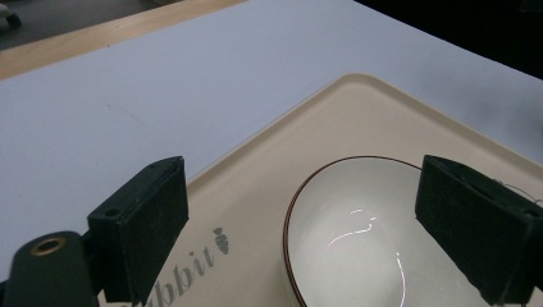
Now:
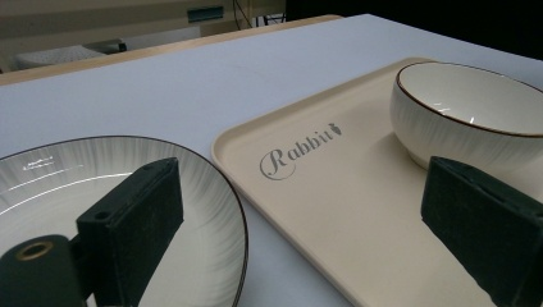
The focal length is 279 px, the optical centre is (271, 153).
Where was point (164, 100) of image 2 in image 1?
out of view
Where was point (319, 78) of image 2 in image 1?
[220, 123]
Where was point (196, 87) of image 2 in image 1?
[30, 163]
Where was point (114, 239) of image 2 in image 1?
on the gripper
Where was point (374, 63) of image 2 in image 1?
[300, 82]
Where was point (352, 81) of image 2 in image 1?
[260, 135]
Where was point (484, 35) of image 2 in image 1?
[442, 0]
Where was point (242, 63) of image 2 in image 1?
[116, 98]
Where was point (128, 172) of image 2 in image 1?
out of view
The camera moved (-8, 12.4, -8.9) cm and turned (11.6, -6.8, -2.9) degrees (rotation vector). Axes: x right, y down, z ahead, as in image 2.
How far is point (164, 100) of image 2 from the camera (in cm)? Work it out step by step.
In image 1: out of view, so can't triangulate
Depth by eye ≈ 30.0 cm
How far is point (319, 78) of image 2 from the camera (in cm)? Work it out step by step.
In image 1: (220, 123)
Lens distortion: small
With the camera's turn undone = (220, 123) rotated by (-11.6, 6.8, 2.9) degrees = (254, 178)
Disparity in y = 178 - 78 = 100 px
Pixels from centre = 178 - 153 = 25 px
Depth = (focal length × move down - pixels from centre × move ahead) / disparity = (279 × 12.4 - 25 × (-8.9)) / 100 = (3459.6 - (-222.5)) / 100 = 3682.1 / 100 = 36.8 cm
